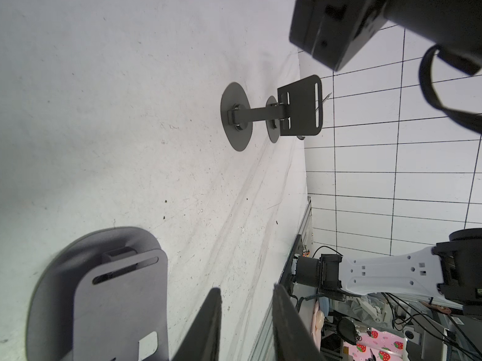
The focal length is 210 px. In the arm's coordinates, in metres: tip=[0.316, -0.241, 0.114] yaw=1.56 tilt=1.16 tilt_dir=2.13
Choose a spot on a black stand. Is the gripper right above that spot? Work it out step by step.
Black stand: pixel (256, 114)
Spot straight below the gripper: (127, 265)
Offset right in the picture: about 0.154 m
Offset up in the picture: about 0.133 m
Picture right, in the arm's axes = (cos(yaw), sin(yaw)) = (cos(1.56), sin(1.56)) = (0.011, 1.000)
Picture up, in the arm's axes = (-sin(yaw), cos(yaw)) = (-1.000, 0.011)
Move = offset right * picture right + offset up * picture up = 0.154 * (0.011, 1.000) + 0.133 * (-1.000, 0.011) = (-0.131, 0.155) m
Goal = tip + move = (0.316, -0.241) + (-0.131, 0.155) = (0.185, -0.086) m
Distance to move = sqrt((-0.131)^2 + 0.155^2) = 0.203 m
Lined up (within 0.02 m)? 0.203 >= 0.02, so no
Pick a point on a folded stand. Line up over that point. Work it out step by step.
Folded stand: pixel (112, 295)
Spot straight below the gripper: (127, 265)
Offset right in the picture: about -0.009 m
Offset up in the picture: about -0.014 m
Picture right, in the arm's axes = (cos(yaw), sin(yaw)) = (cos(1.56), sin(1.56)) = (0.011, 1.000)
Picture up, in the arm's axes = (-sin(yaw), cos(yaw)) = (-1.000, 0.011)
Move = offset right * picture right + offset up * picture up = -0.009 * (0.011, 1.000) + (-0.014) * (-1.000, 0.011) = (0.014, -0.009) m
Goal = tip + move = (0.316, -0.241) + (0.014, -0.009) = (0.330, -0.250) m
Distance to move = sqrt(0.014^2 + (-0.009)^2) = 0.017 m
Lined up already (within 0.02 m)? 0.017 < 0.02, so yes
